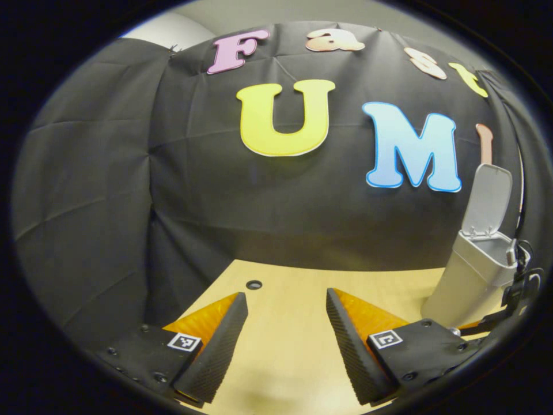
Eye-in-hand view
1. Report the depth value at point (318, 172). Tell me briefly.
Roughly 56 cm from the viewpoint.
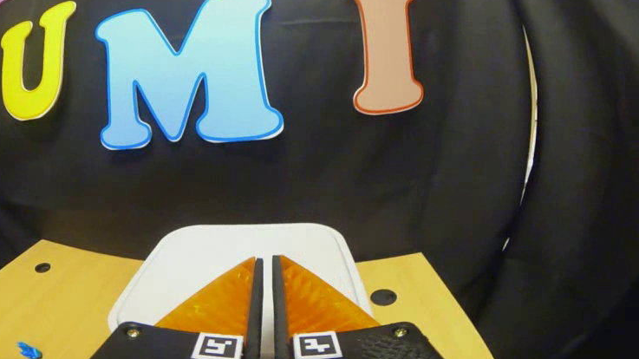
2. Report the depth value at point (236, 294). Tell me briefly.
Roughly 11 cm from the viewpoint.
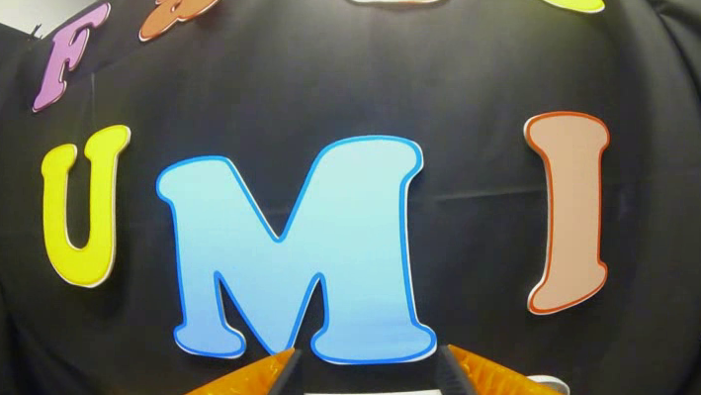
3. Report the depth value at point (424, 348). Tell me briefly.
Roughly 34 cm from the viewpoint.
